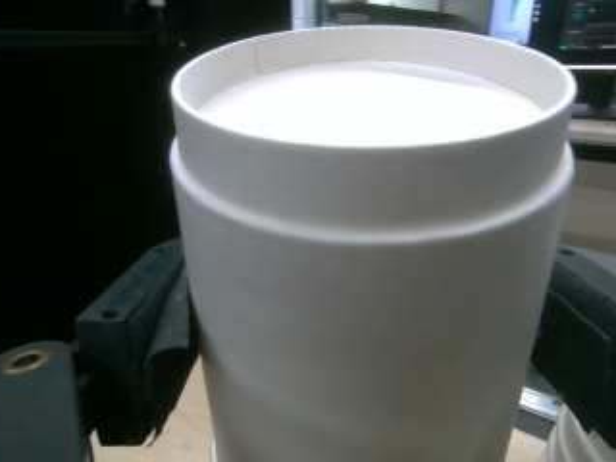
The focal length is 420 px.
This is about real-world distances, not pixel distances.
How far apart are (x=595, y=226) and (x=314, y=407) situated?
162.8 cm

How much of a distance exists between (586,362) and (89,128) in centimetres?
116.4

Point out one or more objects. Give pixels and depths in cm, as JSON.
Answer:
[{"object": "cup", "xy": [372, 251], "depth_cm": 4.9}]

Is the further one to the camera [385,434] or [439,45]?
[439,45]

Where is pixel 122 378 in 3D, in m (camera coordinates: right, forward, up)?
(-0.029, 0.066, -0.023)

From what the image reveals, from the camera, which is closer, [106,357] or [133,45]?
[106,357]

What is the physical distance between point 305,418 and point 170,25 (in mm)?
1356

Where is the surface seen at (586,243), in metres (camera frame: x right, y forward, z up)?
(0.956, 1.409, -0.043)

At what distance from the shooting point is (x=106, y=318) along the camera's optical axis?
0.067 m

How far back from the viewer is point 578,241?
1.419 metres

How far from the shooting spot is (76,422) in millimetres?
51

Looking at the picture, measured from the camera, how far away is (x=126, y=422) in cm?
6.9

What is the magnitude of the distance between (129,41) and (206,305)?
49.15 inches

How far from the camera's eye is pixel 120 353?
2.57 inches

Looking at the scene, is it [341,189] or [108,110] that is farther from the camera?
[108,110]

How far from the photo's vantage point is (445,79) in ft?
0.262

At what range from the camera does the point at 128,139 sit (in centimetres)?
112.5

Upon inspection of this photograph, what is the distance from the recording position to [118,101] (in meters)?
1.099
